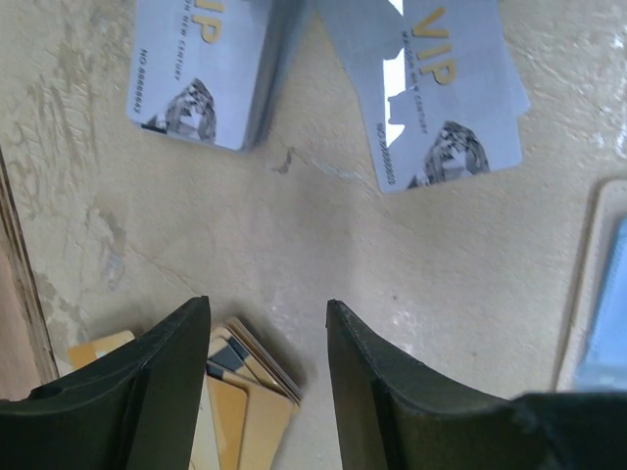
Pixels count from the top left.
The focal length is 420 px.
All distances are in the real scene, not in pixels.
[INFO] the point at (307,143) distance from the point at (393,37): 5.2 cm.
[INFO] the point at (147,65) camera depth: 16.2 cm.
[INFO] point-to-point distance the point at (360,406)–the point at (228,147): 11.5 cm.
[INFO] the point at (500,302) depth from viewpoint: 17.8 cm.
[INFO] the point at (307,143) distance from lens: 18.1 cm.
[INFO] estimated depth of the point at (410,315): 18.9 cm.
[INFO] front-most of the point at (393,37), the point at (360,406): The point at (360,406).
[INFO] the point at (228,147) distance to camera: 16.3 cm.
